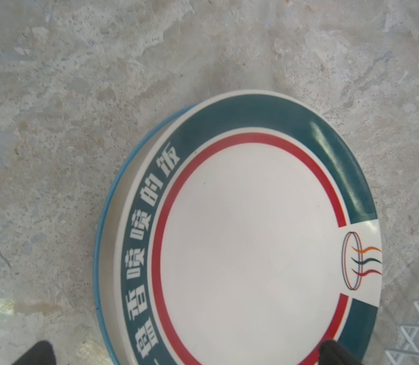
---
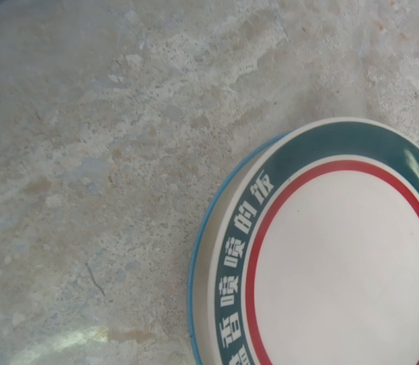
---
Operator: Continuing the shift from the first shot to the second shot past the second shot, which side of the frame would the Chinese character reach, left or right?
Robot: right
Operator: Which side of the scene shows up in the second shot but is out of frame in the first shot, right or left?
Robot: left
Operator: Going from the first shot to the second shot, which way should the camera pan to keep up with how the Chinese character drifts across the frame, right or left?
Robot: right
